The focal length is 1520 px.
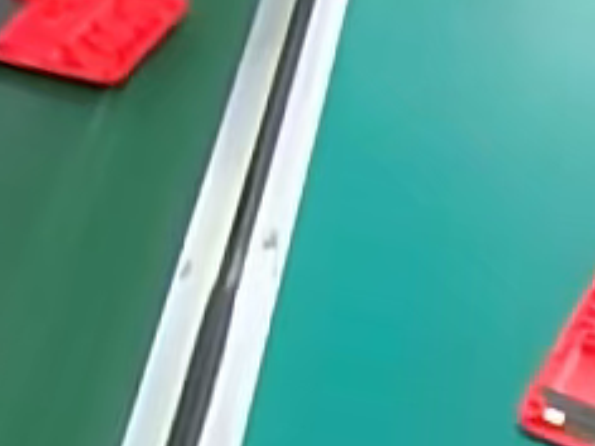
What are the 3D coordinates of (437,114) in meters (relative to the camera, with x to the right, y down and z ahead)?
(0.127, -0.098, 1.372)

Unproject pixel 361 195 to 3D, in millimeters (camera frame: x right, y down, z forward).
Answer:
(51, -22, 1215)

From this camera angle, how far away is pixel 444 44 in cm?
130.4

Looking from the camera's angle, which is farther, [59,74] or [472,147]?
[472,147]

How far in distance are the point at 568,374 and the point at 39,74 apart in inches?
10.85

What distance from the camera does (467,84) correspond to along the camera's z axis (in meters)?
1.359

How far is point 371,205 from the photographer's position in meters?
1.234

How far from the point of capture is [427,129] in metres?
1.368

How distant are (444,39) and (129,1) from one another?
66.5 centimetres

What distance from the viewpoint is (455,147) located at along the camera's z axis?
55.82 inches

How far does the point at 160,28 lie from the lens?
648 mm

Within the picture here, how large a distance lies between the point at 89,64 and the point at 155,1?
0.041 metres

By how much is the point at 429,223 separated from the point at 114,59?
75.6 cm

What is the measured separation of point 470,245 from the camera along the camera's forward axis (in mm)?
1445

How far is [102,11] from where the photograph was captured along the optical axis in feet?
2.189

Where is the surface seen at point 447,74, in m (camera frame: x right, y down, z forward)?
(0.133, -0.133, 1.344)

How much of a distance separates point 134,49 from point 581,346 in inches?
9.44

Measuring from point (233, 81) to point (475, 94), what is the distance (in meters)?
0.739

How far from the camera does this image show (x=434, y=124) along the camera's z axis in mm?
1374
